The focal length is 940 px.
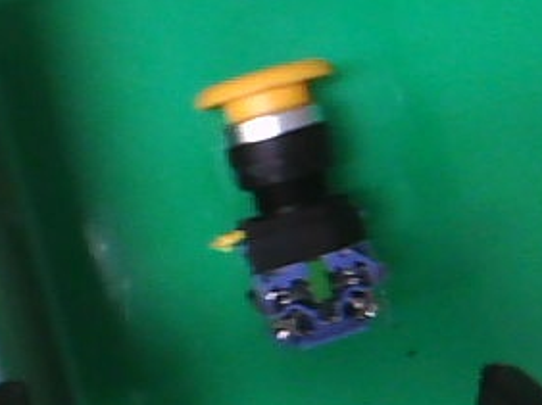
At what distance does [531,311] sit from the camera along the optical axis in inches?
11.09

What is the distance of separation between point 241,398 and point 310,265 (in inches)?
1.95

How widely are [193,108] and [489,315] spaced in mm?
106

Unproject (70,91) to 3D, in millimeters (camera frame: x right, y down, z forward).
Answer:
(-58, -32, 270)

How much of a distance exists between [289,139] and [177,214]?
0.045 meters

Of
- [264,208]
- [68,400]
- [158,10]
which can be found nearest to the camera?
[68,400]

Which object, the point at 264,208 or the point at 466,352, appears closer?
the point at 264,208

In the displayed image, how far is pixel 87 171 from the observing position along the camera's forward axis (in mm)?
269

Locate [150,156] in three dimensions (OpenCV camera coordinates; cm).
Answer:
(-3.5, -1.3, 27.3)

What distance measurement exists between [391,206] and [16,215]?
115mm

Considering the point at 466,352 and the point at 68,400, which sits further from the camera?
the point at 466,352

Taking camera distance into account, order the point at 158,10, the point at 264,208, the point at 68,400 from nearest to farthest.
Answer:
the point at 68,400 < the point at 264,208 < the point at 158,10

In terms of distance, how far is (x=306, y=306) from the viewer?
24.9 centimetres

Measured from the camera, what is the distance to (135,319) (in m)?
0.268

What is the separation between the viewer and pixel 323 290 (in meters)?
0.249

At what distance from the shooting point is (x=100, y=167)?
0.885 feet

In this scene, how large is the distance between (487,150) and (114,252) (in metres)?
0.114

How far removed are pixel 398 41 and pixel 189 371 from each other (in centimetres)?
11.5

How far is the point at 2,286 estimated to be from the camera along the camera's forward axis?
0.669ft

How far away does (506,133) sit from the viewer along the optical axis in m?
0.284

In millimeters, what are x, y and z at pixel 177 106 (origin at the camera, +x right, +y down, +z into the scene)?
(-27, -28, 275)

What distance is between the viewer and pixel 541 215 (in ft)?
0.931
